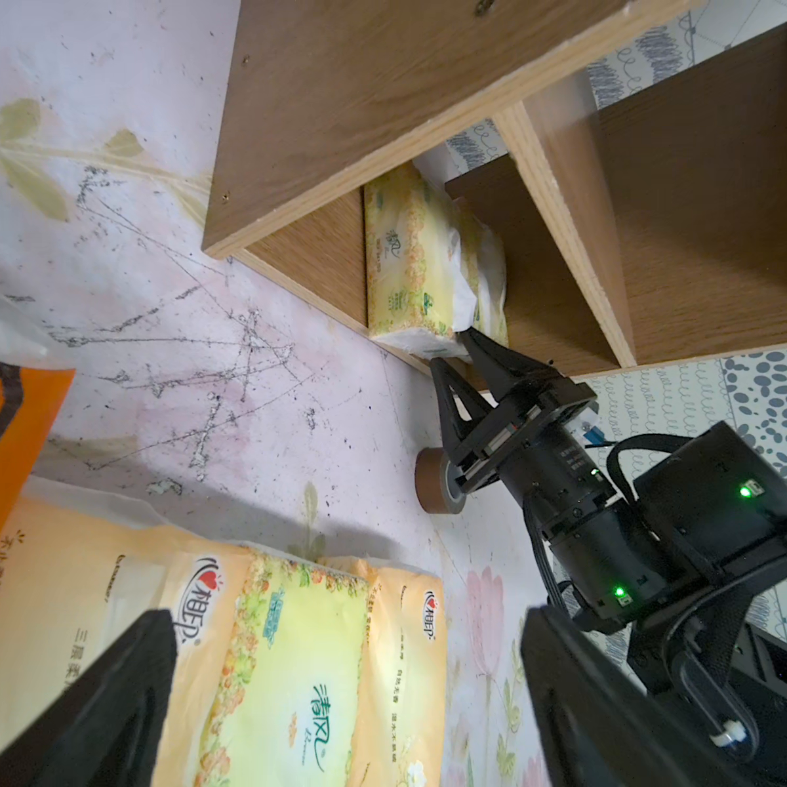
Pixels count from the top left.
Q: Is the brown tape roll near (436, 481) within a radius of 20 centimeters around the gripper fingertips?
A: no
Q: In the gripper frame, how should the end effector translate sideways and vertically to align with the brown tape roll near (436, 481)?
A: right 7.6 centimeters / down 15.7 centimeters
